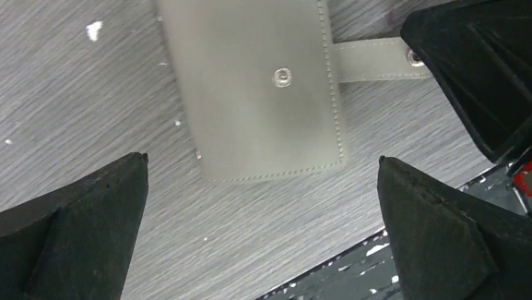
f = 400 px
[request] how far forward must the claw go to be level with the card holder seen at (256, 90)
Roughly is fine.
[reply] About 2 inches.
